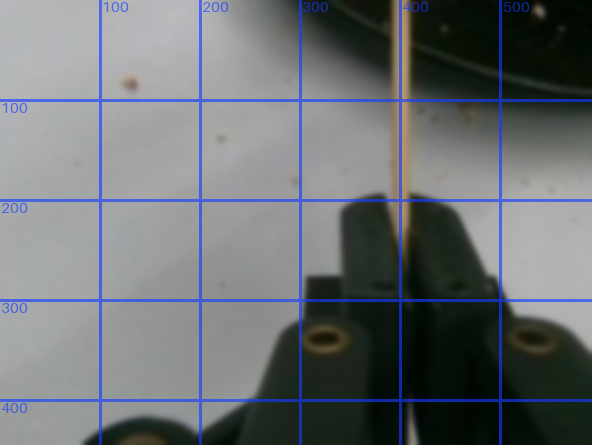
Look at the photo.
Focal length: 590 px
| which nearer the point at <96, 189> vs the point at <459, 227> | The point at <459, 227> |
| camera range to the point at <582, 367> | 6.3 cm |
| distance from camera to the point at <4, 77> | 16.9 cm |
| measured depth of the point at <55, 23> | 18.0 cm |
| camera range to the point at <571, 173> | 16.2 cm |
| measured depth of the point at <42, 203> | 14.9 cm |
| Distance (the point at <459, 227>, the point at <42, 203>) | 10.6 cm |
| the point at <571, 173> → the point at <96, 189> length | 12.8 cm |
